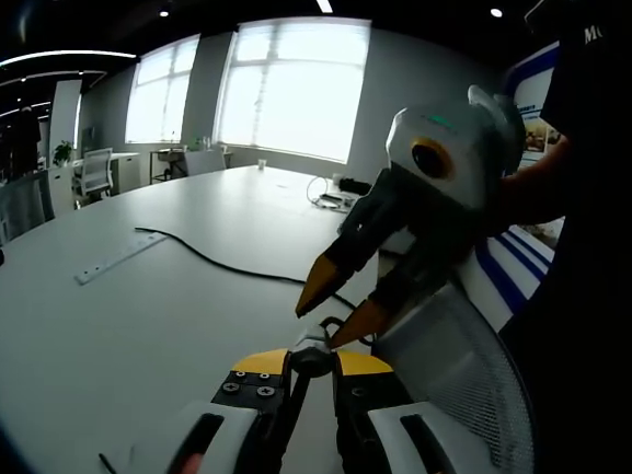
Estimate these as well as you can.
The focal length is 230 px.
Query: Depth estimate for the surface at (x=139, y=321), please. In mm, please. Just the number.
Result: 286
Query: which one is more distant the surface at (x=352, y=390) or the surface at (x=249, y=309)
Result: surface at (x=249, y=309)
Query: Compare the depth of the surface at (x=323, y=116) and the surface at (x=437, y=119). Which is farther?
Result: surface at (x=323, y=116)
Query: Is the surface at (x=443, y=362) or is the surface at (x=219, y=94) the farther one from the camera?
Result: surface at (x=219, y=94)
